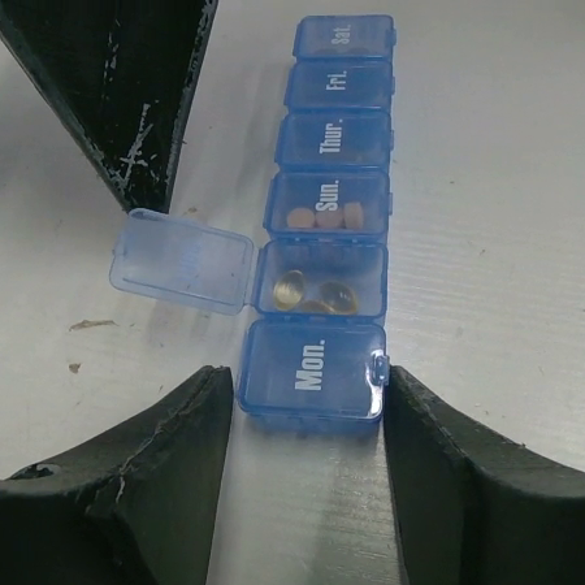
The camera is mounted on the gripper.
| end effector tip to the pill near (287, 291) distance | 3 centimetres |
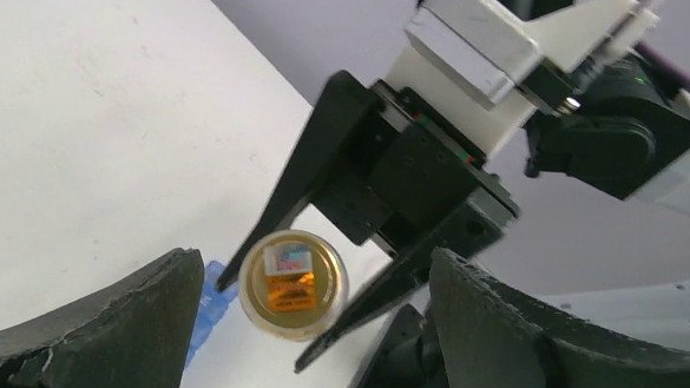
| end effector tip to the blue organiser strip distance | 29 centimetres |
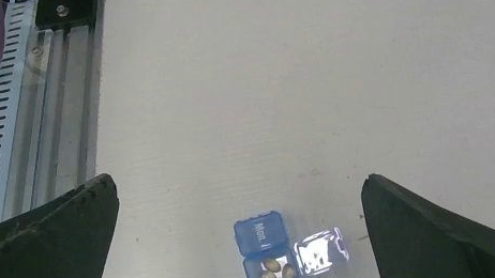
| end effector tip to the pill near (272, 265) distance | 19 centimetres |
